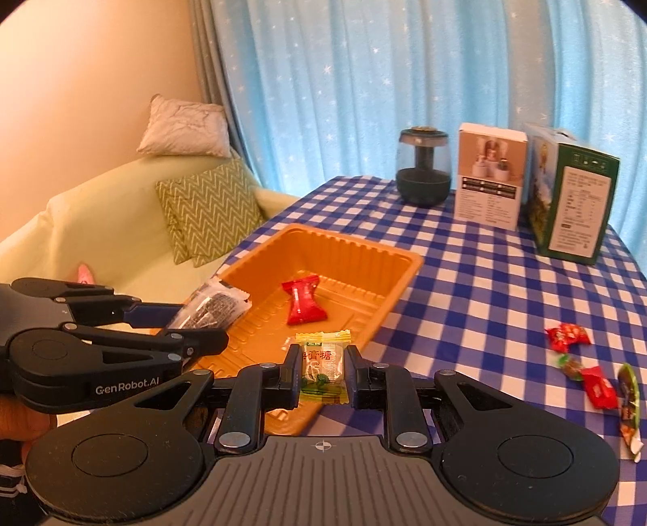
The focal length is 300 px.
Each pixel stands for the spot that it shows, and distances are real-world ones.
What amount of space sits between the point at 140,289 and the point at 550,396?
1.278 meters

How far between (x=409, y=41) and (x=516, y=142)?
497 mm

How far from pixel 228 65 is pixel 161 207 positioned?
734 millimetres

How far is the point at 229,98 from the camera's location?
4.053ft

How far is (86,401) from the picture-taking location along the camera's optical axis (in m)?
0.085

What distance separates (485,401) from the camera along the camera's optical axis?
0.072 meters

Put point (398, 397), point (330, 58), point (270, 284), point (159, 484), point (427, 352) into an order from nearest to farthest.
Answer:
point (159, 484) → point (398, 397) → point (427, 352) → point (270, 284) → point (330, 58)

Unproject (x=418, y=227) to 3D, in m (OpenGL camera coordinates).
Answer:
(0.180, 0.100, -0.544)

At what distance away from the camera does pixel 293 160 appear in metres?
1.264

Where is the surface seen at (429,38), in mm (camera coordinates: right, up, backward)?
(291, 660, -591)

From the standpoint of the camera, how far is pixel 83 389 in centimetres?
8.3

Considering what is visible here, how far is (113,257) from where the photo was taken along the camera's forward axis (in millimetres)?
1057

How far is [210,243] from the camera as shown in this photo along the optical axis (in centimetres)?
116.6

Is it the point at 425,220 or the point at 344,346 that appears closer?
the point at 344,346

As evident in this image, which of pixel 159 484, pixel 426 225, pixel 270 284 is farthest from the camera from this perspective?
pixel 426 225

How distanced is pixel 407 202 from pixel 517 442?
642 mm

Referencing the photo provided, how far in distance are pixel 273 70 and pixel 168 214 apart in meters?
0.754

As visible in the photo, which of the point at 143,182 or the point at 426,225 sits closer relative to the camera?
the point at 426,225

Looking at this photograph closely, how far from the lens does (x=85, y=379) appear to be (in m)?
0.084

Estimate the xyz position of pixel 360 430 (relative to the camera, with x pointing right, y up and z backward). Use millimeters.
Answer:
(35, -139, -256)

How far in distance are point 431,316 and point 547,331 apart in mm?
157

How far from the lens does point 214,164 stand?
122.6 cm

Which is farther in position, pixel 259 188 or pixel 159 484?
pixel 259 188
